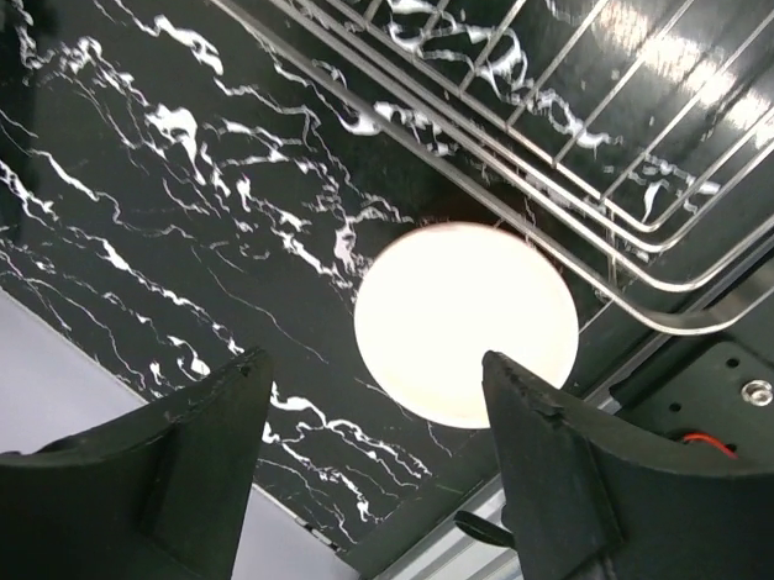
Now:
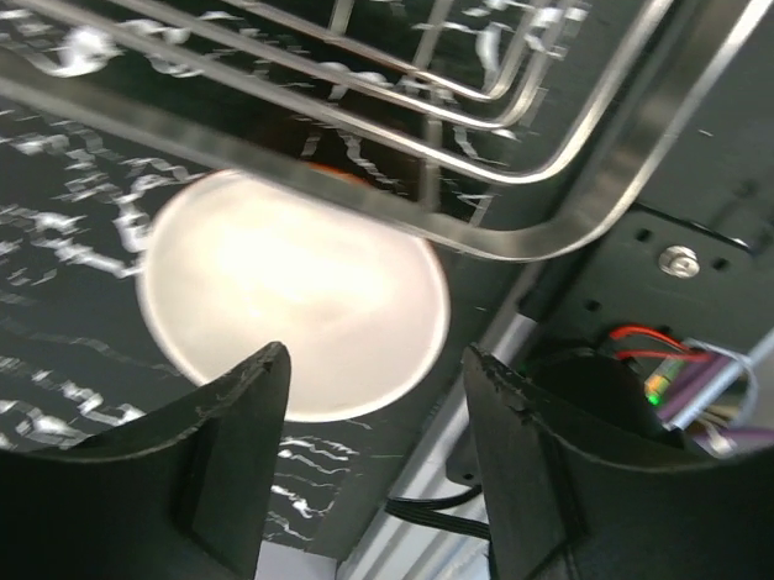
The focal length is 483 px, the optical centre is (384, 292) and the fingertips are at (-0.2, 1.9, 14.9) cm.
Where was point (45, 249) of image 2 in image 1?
[277, 236]
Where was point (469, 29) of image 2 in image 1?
[643, 181]
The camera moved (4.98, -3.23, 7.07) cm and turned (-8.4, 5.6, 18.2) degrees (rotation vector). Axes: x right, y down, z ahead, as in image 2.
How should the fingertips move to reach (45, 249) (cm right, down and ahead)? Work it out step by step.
Same point in image 1: (277, 236)
Lens distortion: small
With the camera's turn undone = (277, 236) rotated by (8.4, -5.6, -18.2) degrees = (199, 207)
Shift in x = 199 − 45 = 154 px
Pixels from centre = 199 − 384 = -185 px
Depth = (focal length × move right − pixels from centre × move ahead) / shift = (483 × 4.98 − (-185) × 7.07) / 154 = (2405.34 − (-1307.95)) / 154 = 3713.29 / 154 = 24.1 cm
Right of the camera ≈ -17.2 cm
Down from the camera ≈ -2.1 cm
From the fingertips = (right, down, depth) − fingertips = (-17.2, -2.1, 24.1) − (-0.2, 1.9, 14.9) = (-17.0, -4.0, 9.2) cm
Would closing now pinch that exact spot? no
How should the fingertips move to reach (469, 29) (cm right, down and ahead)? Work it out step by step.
Same point in image 1: (643, 181)
Lens distortion: small
With the camera's turn undone = (643, 181) rotated by (8.4, -5.6, -18.2) degrees = (540, 40)
Shift in x = 540 − 469 = 71 px
Pixels from centre = 540 − 384 = 156 px
Depth = (focal length × move right − pixels from centre × move ahead) / shift = (483 × 4.98 − 156 × 7.07) / 71 = (2405.34 − 1102.92) / 71 = 1302.42 / 71 = 18.3 cm
Right of the camera = (x − centre x) × depth / focal length = (469 − 384) × 18.3 / 483 = 3.2 cm
Down from the camera = (y − centre y) × depth / focal length = (29 − 292) × 18.3 / 483 = -10.0 cm
From the fingertips = (right, down, depth) − fingertips = (3.2, -10.0, 18.3) − (-0.2, 1.9, 14.9) = (3.4, -11.9, 3.4) cm
Would closing now pinch that exact spot? no
